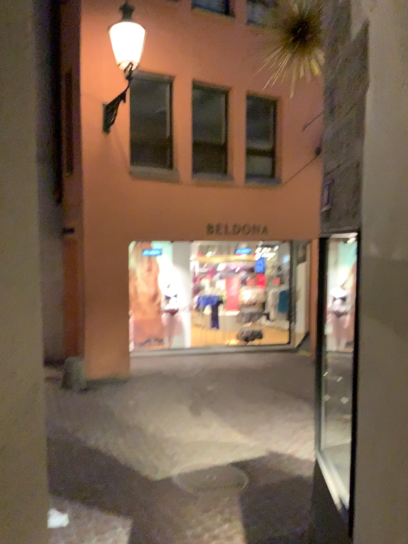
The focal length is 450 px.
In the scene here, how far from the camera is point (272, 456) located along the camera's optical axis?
463cm

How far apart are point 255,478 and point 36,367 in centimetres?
314

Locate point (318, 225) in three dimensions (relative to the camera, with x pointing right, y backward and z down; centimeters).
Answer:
(69, -271, -24)

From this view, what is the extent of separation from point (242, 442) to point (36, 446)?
3.61 metres

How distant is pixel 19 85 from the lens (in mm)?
1562

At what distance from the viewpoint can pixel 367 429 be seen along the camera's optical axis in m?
1.82

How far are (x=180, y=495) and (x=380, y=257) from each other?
9.64 feet

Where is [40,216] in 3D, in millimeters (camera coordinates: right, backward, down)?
(-620, -1728, -188)

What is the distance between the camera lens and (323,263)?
2891mm

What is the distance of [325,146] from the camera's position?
103 inches

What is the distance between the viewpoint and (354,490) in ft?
6.32

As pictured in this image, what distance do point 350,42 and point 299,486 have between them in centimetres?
356

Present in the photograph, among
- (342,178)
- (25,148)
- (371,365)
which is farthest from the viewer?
(342,178)

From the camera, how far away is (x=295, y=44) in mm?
3900

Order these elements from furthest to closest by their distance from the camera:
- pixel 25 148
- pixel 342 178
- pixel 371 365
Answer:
pixel 342 178 → pixel 371 365 → pixel 25 148

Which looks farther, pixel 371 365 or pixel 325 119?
pixel 325 119

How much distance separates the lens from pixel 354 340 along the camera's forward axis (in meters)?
1.97

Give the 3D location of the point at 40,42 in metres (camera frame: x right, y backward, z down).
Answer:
(-0.62, -1.72, -0.85)

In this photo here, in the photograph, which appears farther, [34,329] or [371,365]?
[371,365]

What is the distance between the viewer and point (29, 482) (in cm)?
166

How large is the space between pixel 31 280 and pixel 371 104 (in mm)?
1438

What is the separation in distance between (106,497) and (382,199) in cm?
324
